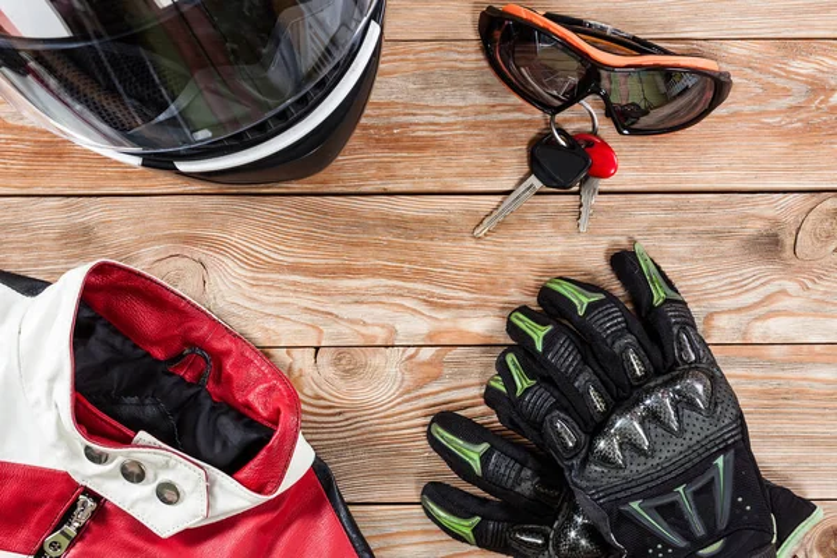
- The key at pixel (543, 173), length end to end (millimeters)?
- 81mm
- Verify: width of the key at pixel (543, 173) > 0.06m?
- no
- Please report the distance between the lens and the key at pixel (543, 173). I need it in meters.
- 0.570m
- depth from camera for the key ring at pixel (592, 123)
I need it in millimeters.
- 582mm
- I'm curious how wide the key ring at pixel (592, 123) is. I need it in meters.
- 0.027m
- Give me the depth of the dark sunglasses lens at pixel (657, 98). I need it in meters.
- 0.550m
